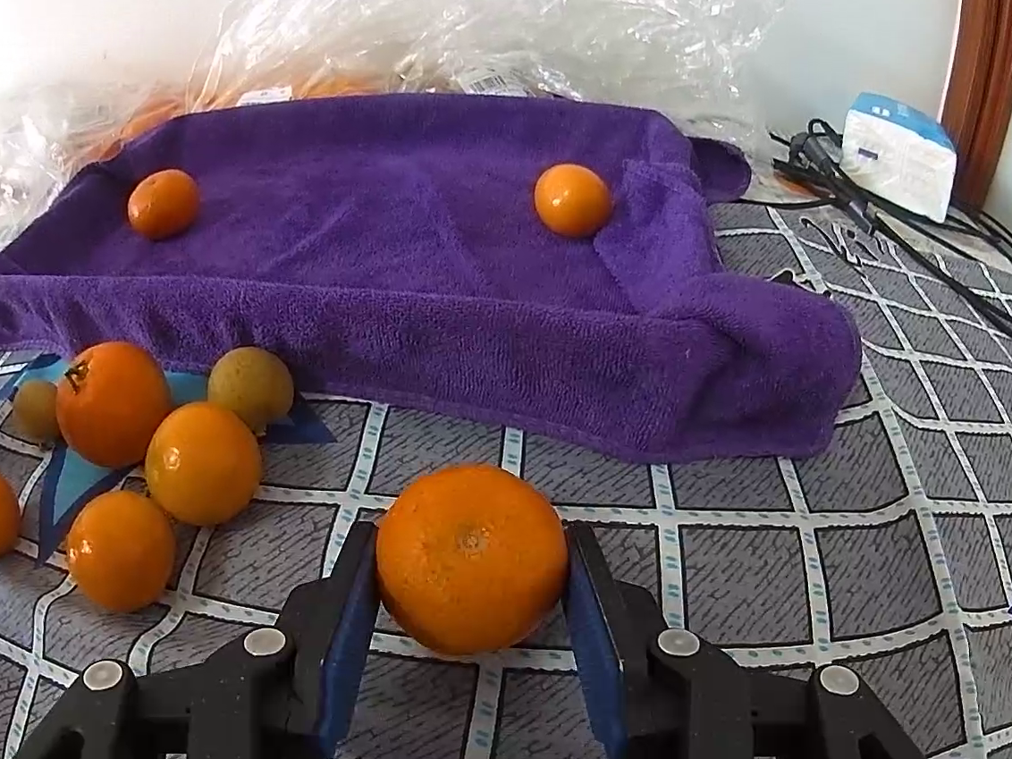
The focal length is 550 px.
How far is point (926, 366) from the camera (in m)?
0.17
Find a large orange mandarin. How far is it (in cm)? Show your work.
Position in the image: (472, 557)
Edge pixels: (377, 572), (565, 544)
Apparent size = √((565 − 377)² + (572 − 544)²) = 190 px
True size ≈ 3.7 cm
Distance = focal length × true size / apparent size = 550 × 3.7 / 190 = 10.7 cm
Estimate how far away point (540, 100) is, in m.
0.28
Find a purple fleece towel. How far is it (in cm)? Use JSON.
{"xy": [368, 239], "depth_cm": 23.3}
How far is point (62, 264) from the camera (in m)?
0.24
